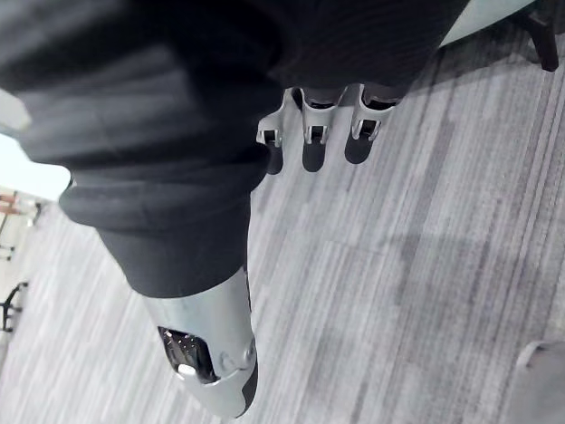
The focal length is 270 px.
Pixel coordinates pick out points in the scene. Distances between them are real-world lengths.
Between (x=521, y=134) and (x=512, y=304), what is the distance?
33.3 centimetres

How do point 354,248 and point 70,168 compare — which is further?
point 354,248

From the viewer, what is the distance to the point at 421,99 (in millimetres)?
715

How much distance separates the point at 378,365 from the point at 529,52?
2.424 ft

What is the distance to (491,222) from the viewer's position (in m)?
0.541

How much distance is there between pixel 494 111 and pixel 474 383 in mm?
541

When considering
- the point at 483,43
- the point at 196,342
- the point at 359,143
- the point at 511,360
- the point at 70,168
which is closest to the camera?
the point at 70,168

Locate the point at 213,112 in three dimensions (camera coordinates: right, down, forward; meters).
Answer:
(-0.012, -0.017, 0.048)

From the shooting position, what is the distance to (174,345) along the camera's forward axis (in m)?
0.072

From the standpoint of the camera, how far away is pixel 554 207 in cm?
49.1

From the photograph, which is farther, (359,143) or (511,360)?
(511,360)

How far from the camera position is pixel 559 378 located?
413 millimetres

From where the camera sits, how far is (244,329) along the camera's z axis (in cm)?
8.2

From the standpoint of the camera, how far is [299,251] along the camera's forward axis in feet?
2.598

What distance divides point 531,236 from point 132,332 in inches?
56.46

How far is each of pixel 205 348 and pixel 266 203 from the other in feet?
2.871

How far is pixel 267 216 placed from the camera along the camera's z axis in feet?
3.025

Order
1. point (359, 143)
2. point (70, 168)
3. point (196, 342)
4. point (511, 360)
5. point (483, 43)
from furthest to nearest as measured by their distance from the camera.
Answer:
point (483, 43) → point (511, 360) → point (359, 143) → point (196, 342) → point (70, 168)

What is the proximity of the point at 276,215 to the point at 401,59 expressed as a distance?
2.687 ft

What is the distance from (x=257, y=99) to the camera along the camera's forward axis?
56 millimetres

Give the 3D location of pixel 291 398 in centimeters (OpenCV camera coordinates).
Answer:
(2.1, 45.9, 65.7)

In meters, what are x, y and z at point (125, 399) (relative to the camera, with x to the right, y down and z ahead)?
(-0.650, 0.775, 1.074)

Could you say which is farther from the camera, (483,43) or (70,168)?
(483,43)
